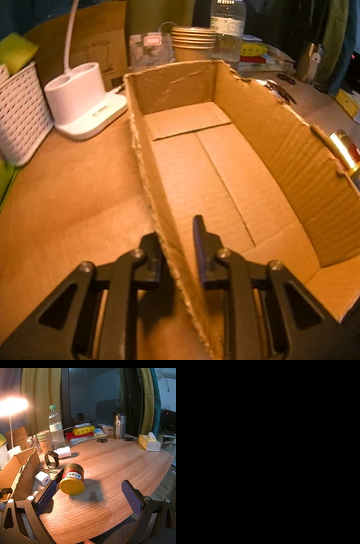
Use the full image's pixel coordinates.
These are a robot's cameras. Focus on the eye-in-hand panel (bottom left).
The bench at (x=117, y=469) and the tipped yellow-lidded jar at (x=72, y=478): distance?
15.9 cm

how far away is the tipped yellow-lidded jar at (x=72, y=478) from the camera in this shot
16.1 cm

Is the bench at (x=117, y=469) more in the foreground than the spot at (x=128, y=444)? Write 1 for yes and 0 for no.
1

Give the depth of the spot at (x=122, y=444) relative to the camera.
42.1 cm

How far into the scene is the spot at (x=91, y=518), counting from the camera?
13.4 cm

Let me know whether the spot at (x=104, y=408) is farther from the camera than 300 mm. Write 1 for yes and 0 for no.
1

